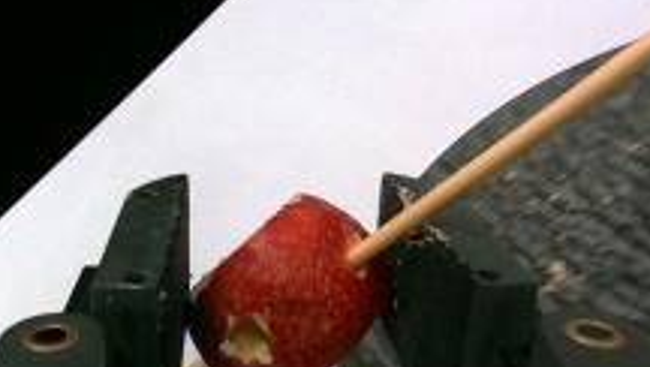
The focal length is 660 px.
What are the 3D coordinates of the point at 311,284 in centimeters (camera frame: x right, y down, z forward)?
(-0.2, 1.4, 8.8)

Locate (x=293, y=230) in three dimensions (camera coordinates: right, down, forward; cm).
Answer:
(-0.5, 0.7, 9.2)

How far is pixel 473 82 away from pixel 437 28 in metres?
0.051

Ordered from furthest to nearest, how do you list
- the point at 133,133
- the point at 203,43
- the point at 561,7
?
the point at 203,43, the point at 133,133, the point at 561,7

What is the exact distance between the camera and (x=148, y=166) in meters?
0.389

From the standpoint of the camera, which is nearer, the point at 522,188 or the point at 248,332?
the point at 248,332

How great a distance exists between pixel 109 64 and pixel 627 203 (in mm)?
969

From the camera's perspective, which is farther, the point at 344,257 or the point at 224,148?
the point at 224,148

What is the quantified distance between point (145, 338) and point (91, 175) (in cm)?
37.5

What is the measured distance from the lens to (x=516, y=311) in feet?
0.244

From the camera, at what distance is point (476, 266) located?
0.076m

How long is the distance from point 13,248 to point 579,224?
1.139 ft

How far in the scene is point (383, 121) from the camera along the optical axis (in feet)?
1.004

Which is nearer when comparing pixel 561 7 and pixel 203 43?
pixel 561 7

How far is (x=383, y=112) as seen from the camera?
1.019 feet

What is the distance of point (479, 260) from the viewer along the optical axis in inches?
3.07

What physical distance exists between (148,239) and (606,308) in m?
0.146

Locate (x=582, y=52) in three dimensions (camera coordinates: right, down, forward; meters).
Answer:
(0.100, -0.052, 0.274)

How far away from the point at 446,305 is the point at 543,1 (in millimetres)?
259

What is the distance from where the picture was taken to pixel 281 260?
0.089 m

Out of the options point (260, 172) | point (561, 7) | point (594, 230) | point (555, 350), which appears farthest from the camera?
point (260, 172)

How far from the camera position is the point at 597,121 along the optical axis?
22.1 centimetres

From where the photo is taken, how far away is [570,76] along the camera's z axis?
0.759 ft
